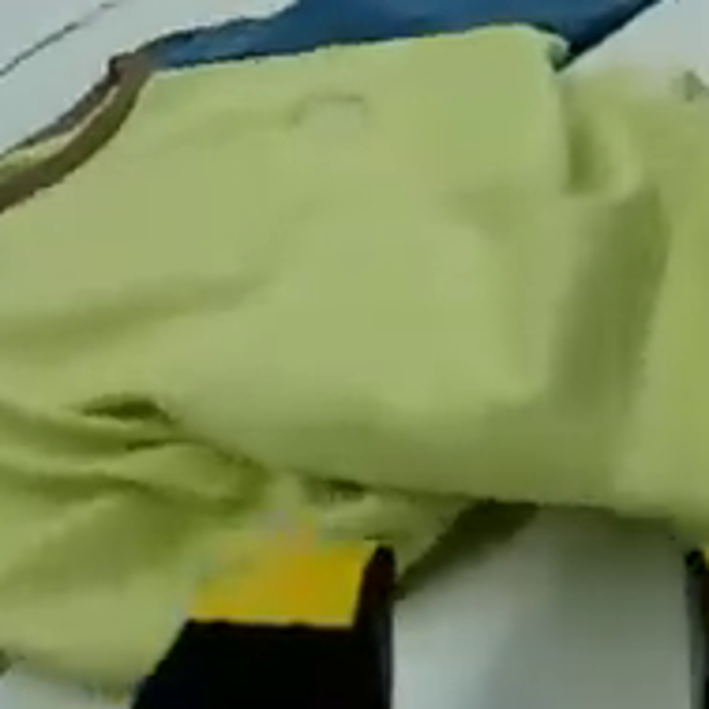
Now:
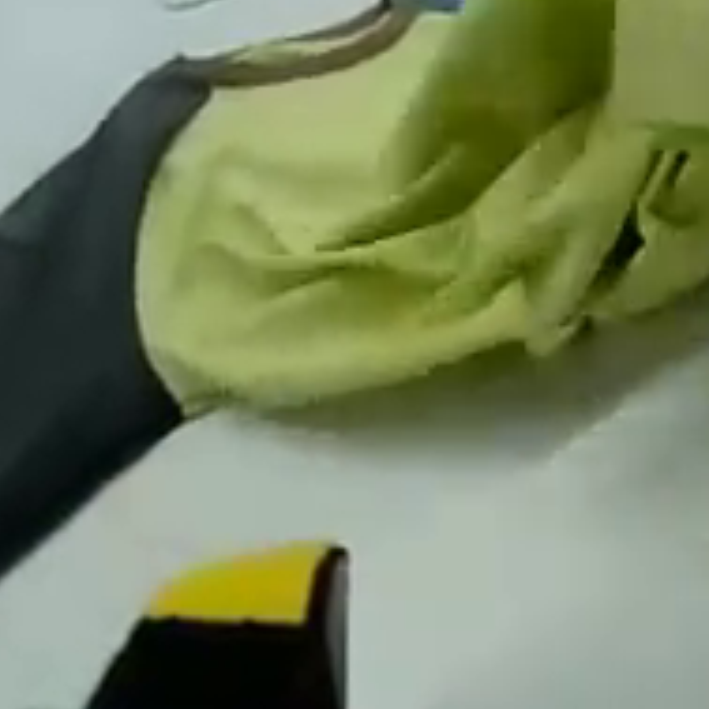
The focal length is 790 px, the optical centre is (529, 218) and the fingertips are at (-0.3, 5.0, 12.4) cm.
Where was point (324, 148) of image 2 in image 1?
[76, 285]
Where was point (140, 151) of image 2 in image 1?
out of view
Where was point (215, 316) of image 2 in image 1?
out of view
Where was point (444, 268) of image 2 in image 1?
[230, 438]
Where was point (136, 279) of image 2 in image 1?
out of view
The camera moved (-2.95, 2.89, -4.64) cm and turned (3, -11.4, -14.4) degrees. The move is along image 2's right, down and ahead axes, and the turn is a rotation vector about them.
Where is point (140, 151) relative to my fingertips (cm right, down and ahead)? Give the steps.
Same point in image 1: out of view, so can't triangulate
Estimated depth ≈ 29.2 cm
Right of the camera ≈ -15.8 cm
Down from the camera ≈ -2.7 cm
From the fingertips = (right, down, depth) - fingertips = (-15.8, -2.7, 29.2) - (-0.3, 5.0, 12.4) = (-15.5, -7.7, 16.8) cm
Would closing now pinch that exact spot? no
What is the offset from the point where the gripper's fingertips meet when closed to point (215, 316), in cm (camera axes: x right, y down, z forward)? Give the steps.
Same point in image 1: out of view, so can't triangulate
Estimated depth ≈ 21.8 cm
Right of the camera ≈ -9.2 cm
Down from the camera ≈ 2.9 cm
From the fingertips = (right, down, depth) - fingertips = (-9.2, 2.9, 21.8) - (-0.3, 5.0, 12.4) = (-8.9, -2.1, 9.4) cm
Would closing now pinch that exact spot? no
